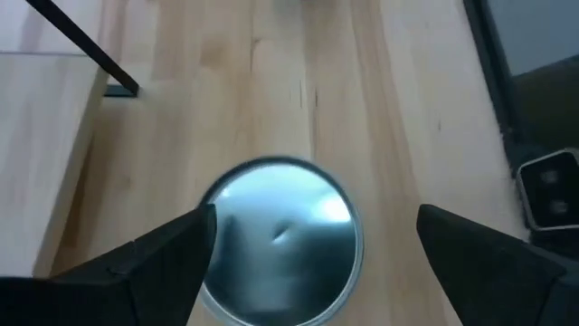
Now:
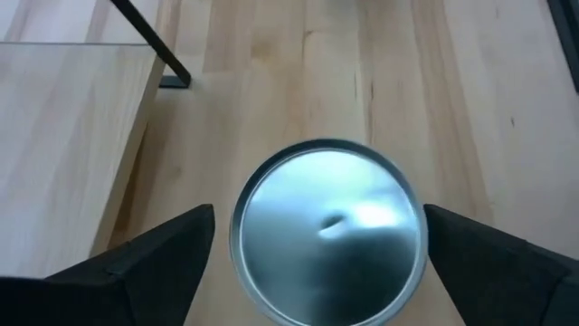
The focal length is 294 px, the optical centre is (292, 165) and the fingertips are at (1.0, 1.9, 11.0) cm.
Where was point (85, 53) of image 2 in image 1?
[20, 62]
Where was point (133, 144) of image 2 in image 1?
[77, 158]
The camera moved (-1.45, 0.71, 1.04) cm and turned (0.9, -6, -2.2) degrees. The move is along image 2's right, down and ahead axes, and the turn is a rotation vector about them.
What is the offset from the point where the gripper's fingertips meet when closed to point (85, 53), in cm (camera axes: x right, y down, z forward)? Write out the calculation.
Same point in image 1: (20, 62)
Lens distortion: small
Corrected for the turn = (20, 62) rotated by (-0.9, 6, 2.2) degrees = (77, 67)
Parallax in y = 67 - 53 = 14 px
Pixels from centre = 67 - 165 = -98 px
Depth = (focal length × move down - pixels from centre × move ahead) / parallax = (294 × 0.71 - (-98) × 1.04) / 14 = (208.74 - (-101.92)) / 14 = 310.66 / 14 = 22.2 cm
Right of the camera ≈ -15.8 cm
Down from the camera ≈ -8.6 cm
Offset = (right, down, depth) - fingertips = (-15.8, -8.6, 22.2) - (1.0, 1.9, 11.0) = (-16.8, -10.5, 11.2) cm
Would the fingertips close on that exact spot? no
